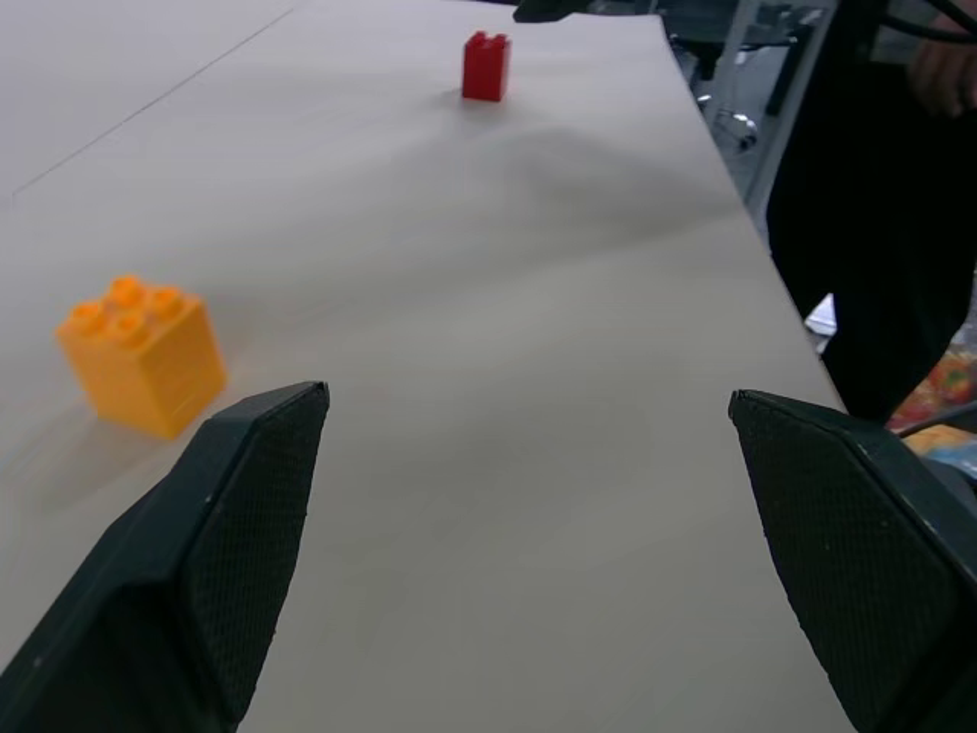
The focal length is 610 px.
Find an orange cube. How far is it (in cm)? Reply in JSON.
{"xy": [139, 355], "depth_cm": 17.2}
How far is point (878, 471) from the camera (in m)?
0.068
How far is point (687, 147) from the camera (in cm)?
41.5
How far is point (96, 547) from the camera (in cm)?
6.0
